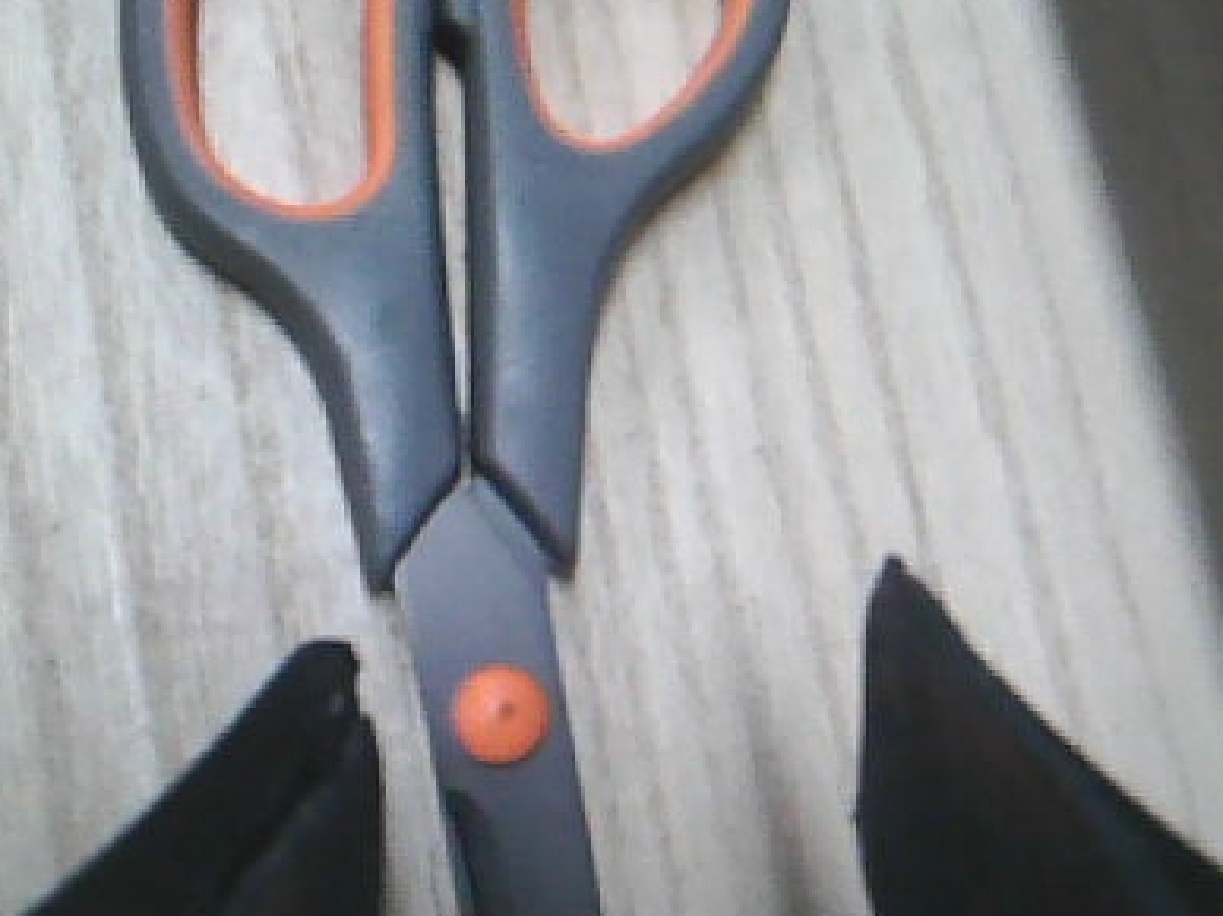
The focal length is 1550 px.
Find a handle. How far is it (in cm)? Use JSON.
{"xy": [346, 270], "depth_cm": 17.1}
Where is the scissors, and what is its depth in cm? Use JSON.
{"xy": [466, 500], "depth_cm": 17.0}
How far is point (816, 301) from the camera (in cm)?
19.9
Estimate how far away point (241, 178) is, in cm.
17.7
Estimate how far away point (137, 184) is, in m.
0.17
